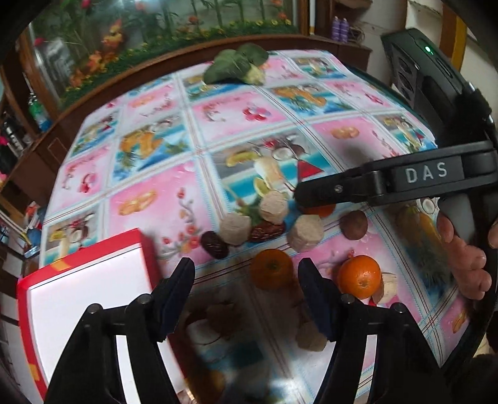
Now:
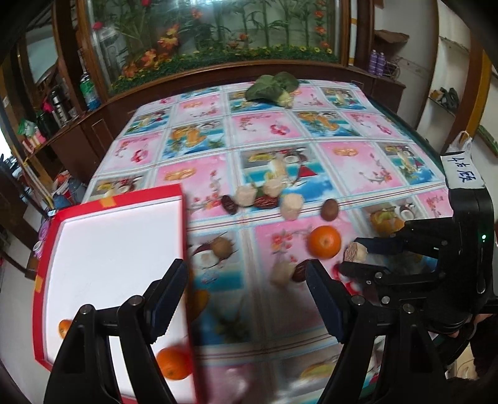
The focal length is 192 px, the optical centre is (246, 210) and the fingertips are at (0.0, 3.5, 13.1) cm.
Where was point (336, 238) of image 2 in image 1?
[374, 271]
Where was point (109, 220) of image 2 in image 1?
[69, 284]
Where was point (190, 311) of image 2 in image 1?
[208, 395]
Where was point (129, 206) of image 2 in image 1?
[84, 265]
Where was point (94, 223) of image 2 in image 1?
[56, 289]
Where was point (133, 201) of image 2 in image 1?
[86, 259]
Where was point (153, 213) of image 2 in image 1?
[113, 270]
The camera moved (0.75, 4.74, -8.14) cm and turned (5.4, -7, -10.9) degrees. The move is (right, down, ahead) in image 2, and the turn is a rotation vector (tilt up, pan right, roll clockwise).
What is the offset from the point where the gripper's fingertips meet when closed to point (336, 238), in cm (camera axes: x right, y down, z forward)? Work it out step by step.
Match in image 1: (374, 271)
Lens distortion: too large to triangulate
Depth by eye ≈ 17.7 cm
Right of the camera ≈ 8.9 cm
Down from the camera ≈ 2.8 cm
From the fingertips = (right, down, depth) − fingertips = (8.9, 2.8, 17.7) − (0.0, 3.5, 13.1) = (8.9, -0.7, 4.6) cm
Is that point where the fingertips would close? no
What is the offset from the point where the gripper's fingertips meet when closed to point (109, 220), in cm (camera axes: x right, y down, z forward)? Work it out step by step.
Match in image 1: (69, 284)
Lens distortion: too large to triangulate
Depth by eye ≈ 23.4 cm
Right of the camera ≈ -20.5 cm
Down from the camera ≈ 1.6 cm
From the fingertips = (right, down, depth) − fingertips = (-20.5, 1.6, 23.4) − (0.0, 3.5, 13.1) = (-20.5, -1.9, 10.3) cm
Is that point where the fingertips would close? no
